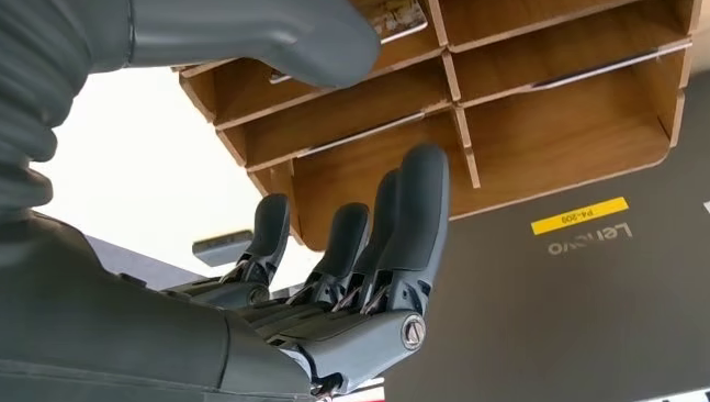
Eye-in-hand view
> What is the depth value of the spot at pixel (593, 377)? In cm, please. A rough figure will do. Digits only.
30
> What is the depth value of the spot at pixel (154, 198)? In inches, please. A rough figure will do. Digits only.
18
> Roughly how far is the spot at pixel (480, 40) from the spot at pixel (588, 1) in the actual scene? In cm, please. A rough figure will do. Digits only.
4
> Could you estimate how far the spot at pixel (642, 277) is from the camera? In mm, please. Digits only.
320
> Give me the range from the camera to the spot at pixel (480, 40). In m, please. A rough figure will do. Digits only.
0.19
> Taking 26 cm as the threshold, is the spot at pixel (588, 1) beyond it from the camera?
No.
